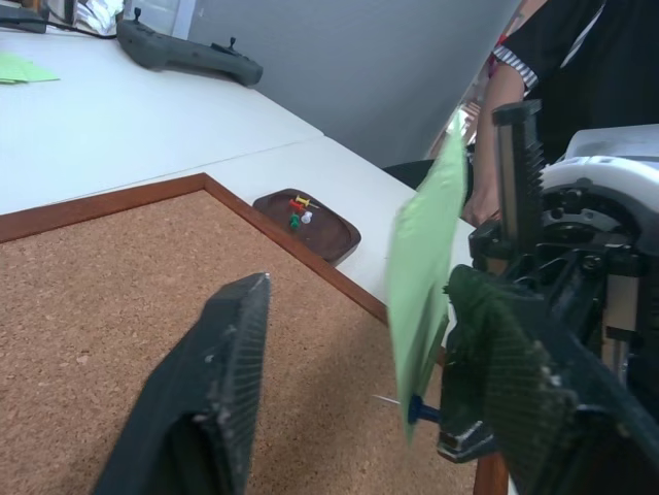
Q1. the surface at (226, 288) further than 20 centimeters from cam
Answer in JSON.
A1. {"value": false}

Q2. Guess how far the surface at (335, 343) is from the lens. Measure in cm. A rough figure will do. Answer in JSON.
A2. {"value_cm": 26}

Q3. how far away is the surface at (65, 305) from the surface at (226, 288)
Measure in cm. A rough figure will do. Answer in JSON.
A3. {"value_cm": 15}

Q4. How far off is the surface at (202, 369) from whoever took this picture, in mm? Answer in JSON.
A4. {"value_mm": 64}

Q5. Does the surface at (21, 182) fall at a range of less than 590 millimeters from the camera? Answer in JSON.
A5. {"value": true}

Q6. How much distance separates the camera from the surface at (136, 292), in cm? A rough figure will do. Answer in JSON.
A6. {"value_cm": 22}

